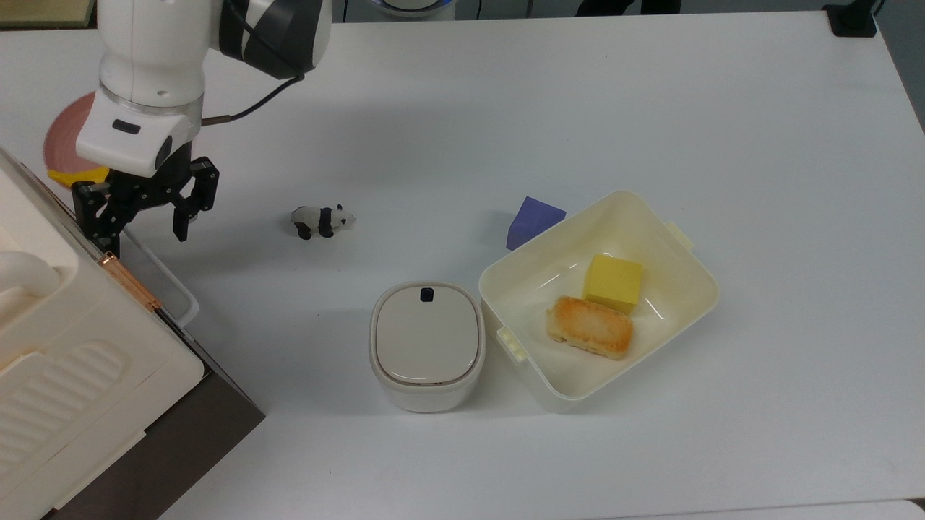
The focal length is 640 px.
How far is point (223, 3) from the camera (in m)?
0.573
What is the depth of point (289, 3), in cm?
57.9
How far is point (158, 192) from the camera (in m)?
0.671
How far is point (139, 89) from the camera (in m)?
0.544
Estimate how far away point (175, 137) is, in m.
0.580
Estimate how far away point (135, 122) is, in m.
0.554
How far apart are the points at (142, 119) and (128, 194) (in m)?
0.121
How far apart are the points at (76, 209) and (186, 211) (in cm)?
10.9
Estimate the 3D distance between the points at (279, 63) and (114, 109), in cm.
14.7
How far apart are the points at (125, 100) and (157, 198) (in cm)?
15.0
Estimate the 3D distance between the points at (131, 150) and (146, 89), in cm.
5.3
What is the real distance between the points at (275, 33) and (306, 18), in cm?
3.1
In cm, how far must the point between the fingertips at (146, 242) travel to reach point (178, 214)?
4.7
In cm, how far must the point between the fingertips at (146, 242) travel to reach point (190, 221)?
5.3
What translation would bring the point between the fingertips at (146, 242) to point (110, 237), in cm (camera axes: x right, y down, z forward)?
-1.2, -0.3, -5.3
